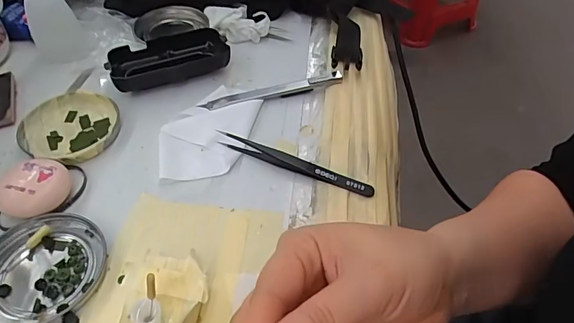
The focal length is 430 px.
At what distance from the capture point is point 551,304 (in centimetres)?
26.7

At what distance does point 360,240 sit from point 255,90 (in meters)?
0.23

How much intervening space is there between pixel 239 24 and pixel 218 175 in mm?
189

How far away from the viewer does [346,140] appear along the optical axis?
0.35 m

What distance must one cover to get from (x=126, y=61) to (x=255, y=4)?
0.510 ft

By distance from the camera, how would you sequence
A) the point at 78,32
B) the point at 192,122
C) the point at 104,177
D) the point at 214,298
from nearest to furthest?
the point at 214,298, the point at 104,177, the point at 192,122, the point at 78,32

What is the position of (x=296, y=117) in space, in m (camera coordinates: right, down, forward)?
(0.008, -0.039, 0.382)

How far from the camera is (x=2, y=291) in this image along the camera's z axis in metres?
0.27

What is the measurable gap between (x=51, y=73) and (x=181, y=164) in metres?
0.20

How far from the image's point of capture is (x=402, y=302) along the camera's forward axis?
0.590 ft

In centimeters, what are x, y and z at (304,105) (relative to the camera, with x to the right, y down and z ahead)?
(1.6, -5.1, 39.2)

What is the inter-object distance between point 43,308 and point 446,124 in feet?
6.07

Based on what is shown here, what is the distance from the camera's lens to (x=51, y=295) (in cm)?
26.8

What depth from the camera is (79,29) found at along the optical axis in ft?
1.40

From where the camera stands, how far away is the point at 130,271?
248 millimetres

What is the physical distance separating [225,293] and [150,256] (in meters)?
0.05

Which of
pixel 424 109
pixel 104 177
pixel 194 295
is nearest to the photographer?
pixel 194 295

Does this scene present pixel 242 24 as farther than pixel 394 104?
Yes

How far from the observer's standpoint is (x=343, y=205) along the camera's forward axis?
1.045 feet

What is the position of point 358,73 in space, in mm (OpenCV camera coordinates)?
(67, -82, 403)

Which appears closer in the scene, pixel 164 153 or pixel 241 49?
pixel 164 153

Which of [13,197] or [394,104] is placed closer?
[13,197]

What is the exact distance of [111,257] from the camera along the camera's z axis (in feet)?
0.94
